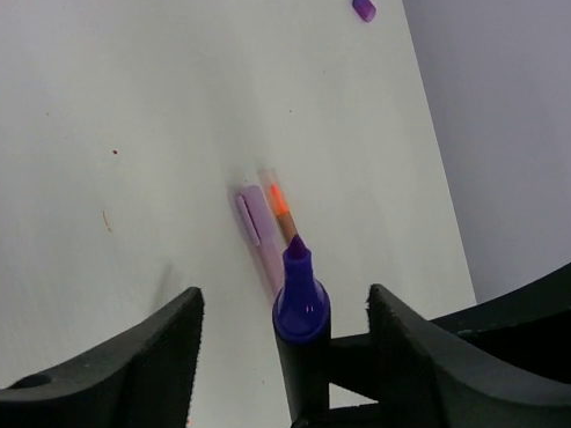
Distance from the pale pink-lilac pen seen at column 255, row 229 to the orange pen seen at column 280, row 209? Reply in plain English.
It's about 4.3 centimeters.

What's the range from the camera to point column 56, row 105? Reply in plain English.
26.4 centimeters from the camera.

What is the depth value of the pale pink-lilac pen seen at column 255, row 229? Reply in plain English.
Approximately 35.0 centimeters.

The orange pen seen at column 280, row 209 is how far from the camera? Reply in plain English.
It's roughly 38.5 centimeters from the lens.

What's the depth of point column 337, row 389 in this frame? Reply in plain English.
Somewhere near 40.5 centimeters.

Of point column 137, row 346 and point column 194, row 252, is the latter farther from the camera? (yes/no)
yes

